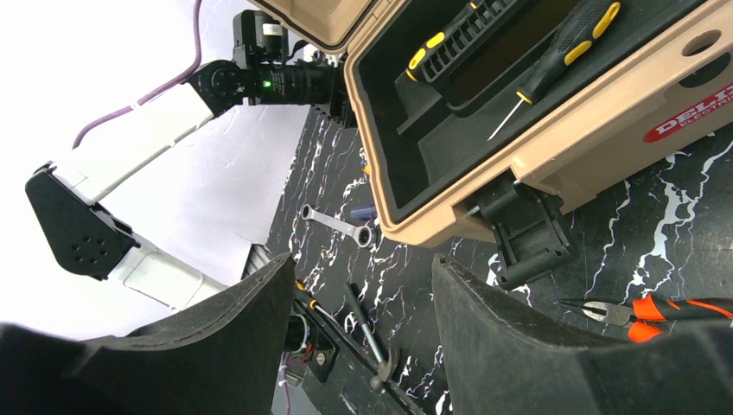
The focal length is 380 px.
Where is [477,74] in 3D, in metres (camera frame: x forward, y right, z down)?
(0.303, 0.090, -0.111)

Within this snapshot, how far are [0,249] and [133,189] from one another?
0.228 m

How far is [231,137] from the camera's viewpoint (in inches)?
31.52

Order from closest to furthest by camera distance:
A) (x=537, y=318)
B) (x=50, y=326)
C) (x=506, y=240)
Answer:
(x=537, y=318), (x=506, y=240), (x=50, y=326)

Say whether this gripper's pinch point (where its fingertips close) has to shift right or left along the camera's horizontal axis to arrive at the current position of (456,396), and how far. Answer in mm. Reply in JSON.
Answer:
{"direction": "right", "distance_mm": 28}

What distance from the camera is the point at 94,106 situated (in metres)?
0.657

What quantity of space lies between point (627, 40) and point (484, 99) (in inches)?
4.87

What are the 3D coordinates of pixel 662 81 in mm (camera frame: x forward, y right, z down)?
(181, 144, -63)

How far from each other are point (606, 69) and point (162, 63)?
73.4 cm

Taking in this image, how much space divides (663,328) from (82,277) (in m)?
0.909

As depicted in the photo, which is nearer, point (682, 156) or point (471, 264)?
point (682, 156)

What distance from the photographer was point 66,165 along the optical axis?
1.341 ft

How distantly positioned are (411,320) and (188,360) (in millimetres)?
462

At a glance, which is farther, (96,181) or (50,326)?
(50,326)

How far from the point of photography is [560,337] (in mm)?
65

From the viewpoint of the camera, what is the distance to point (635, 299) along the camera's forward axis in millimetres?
303

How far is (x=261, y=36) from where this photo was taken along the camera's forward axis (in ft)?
1.615

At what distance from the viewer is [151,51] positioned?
67.6 cm

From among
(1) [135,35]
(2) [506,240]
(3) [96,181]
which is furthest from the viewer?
(1) [135,35]

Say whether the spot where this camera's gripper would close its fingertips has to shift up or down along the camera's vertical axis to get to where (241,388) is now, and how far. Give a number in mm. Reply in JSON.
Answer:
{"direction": "down", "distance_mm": 22}

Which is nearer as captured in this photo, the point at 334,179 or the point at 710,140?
the point at 710,140

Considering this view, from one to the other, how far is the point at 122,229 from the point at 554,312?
1.701 feet

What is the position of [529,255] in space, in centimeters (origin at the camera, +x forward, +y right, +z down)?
(25.6, 11.1, 3.0)

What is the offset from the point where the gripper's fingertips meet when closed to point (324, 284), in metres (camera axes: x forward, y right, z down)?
(0.519, -0.074, 0.110)

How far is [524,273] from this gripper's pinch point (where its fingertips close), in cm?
13.7

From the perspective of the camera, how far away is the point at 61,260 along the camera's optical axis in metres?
0.414

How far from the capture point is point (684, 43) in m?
0.177
